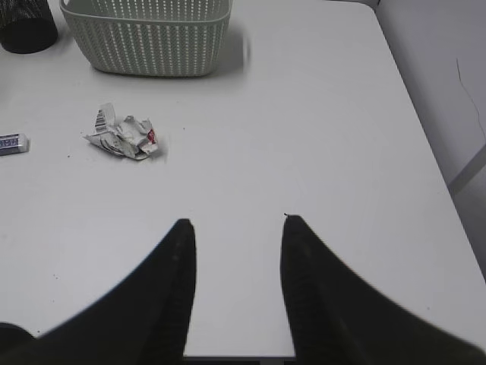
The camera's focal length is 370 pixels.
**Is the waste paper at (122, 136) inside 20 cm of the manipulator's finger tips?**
No

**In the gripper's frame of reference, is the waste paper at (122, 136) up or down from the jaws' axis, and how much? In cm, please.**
down by 6.4

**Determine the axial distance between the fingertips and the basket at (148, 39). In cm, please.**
37.5

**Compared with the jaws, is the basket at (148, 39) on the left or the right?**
left

